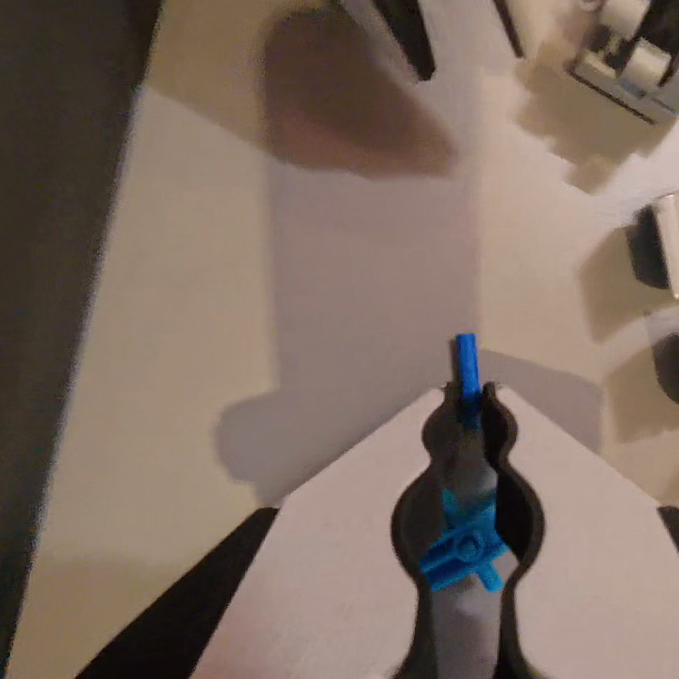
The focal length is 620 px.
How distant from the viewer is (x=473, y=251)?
0.499ft

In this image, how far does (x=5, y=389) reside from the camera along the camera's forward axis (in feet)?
0.485

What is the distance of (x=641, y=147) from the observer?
0.148 metres

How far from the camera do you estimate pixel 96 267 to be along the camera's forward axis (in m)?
0.160

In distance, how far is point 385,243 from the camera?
0.507 feet

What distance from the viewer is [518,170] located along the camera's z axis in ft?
0.496

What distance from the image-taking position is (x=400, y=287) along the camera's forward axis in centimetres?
15.4

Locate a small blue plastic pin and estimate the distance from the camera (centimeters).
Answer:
[466, 363], 14.5 centimeters

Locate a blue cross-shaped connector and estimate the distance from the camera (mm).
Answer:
(462, 558), 136 mm

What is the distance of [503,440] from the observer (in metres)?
0.112

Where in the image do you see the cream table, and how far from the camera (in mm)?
(338, 271), 156 mm
